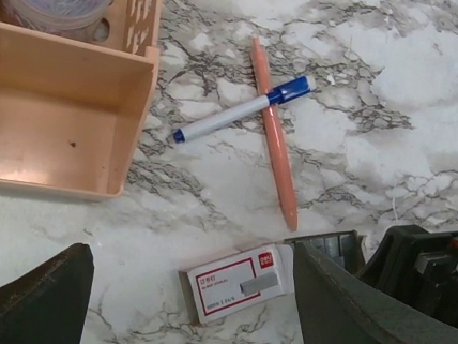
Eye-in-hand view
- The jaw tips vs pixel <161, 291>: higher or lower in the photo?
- The jaw tips are higher in the photo.
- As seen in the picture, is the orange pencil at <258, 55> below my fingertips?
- No.
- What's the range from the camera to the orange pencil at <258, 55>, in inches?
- I'd estimate 13.2 inches.
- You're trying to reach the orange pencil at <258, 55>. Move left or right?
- Right.
